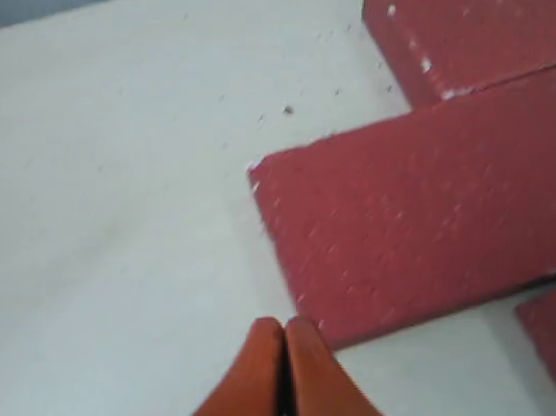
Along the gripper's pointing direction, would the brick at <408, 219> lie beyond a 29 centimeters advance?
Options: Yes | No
No
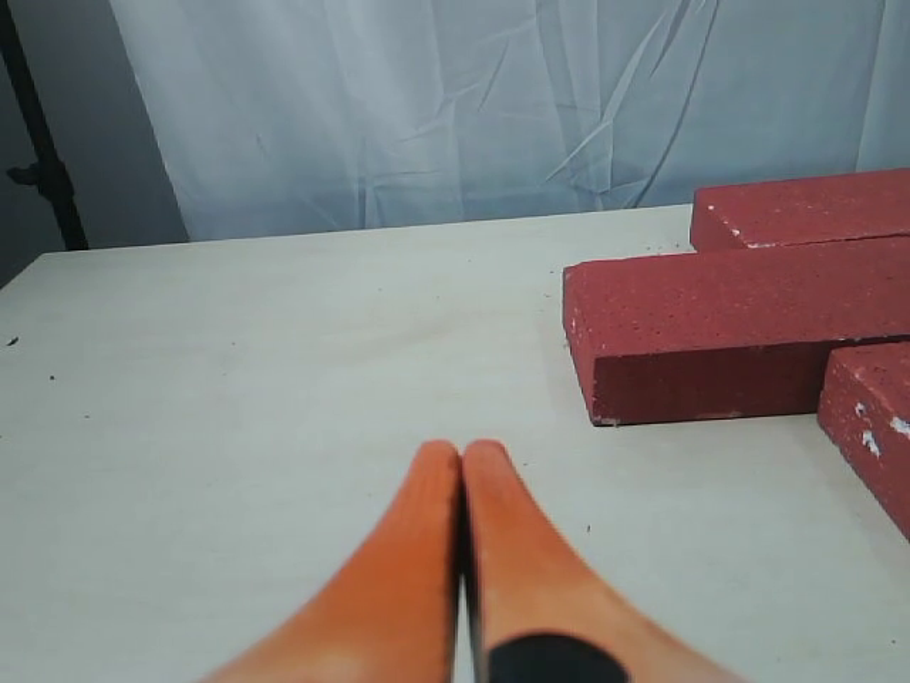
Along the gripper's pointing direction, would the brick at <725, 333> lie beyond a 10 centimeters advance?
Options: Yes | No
Yes
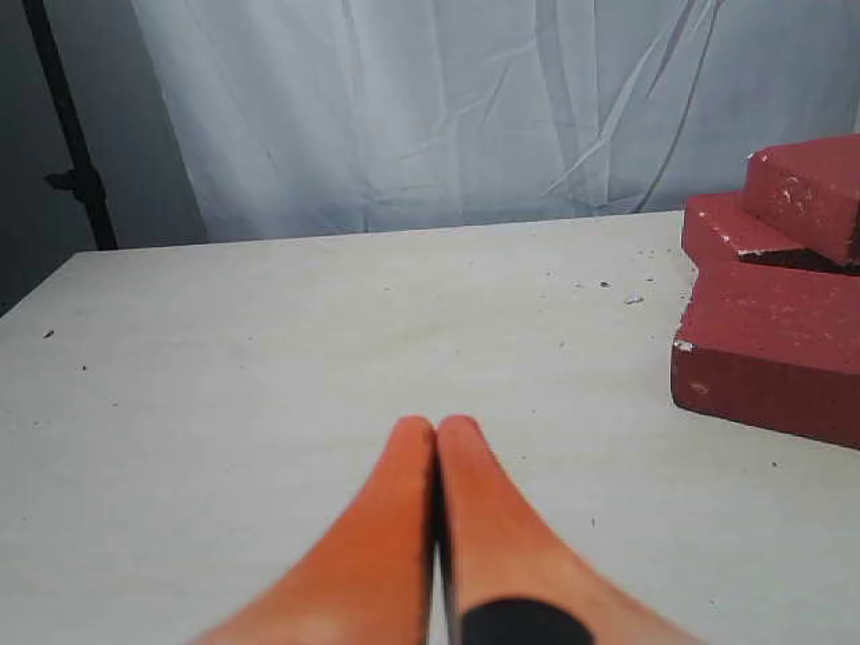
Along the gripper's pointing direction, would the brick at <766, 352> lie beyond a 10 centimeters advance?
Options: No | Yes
Yes
